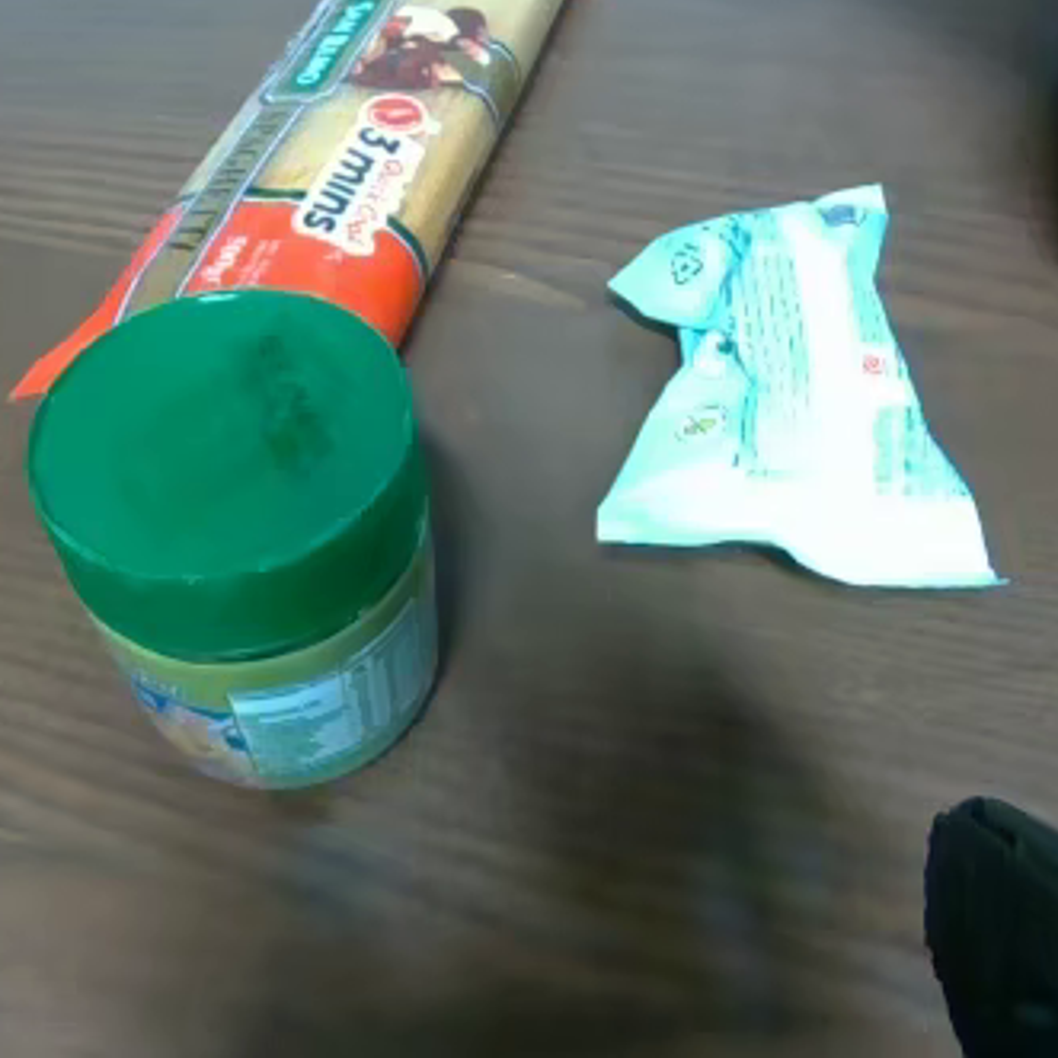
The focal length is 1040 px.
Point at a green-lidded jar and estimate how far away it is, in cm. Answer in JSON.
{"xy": [225, 439], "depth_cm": 17.1}
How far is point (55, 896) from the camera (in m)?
0.207
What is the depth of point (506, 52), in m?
0.354
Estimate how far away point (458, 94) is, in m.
0.328
